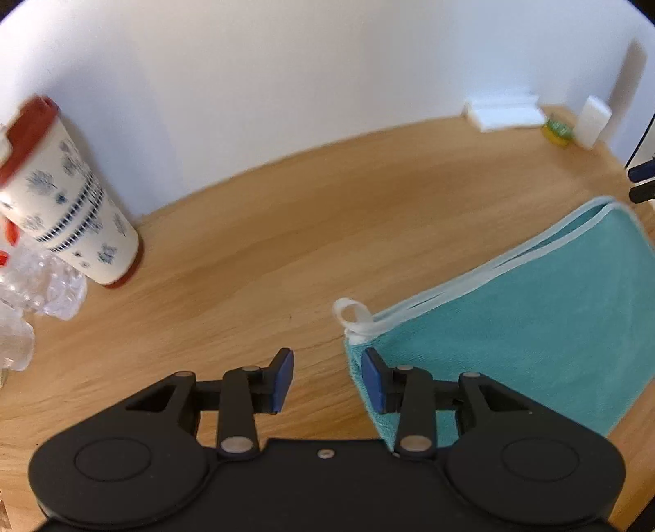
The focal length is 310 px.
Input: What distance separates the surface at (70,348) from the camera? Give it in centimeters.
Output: Maybe 24.4 cm.
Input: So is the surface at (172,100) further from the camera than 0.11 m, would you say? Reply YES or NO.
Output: YES
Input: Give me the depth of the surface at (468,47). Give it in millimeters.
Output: About 267 mm from the camera.
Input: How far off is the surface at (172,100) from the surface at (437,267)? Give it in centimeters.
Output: Close to 28.5 cm.
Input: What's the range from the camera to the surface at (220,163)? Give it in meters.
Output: I'd estimate 0.307 m.
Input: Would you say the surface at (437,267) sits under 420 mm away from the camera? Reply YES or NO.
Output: YES
